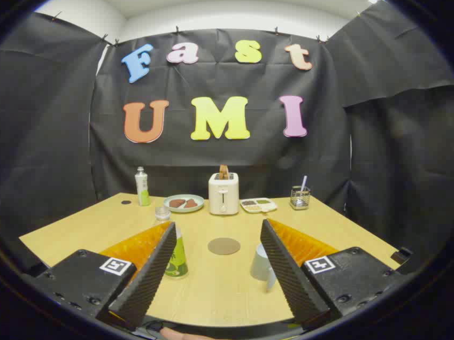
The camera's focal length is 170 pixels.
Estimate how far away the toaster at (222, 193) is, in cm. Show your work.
Real size ≈ 11.7 cm
Edges: (208, 193), (238, 193)
Apparent size = 238 - 208 = 30 px
Distance = focal length * real size / apparent size = 170 * 11.7 / 30 = 66.3 cm
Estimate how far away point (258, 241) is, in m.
0.43
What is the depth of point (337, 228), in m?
0.43
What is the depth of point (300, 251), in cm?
8.7
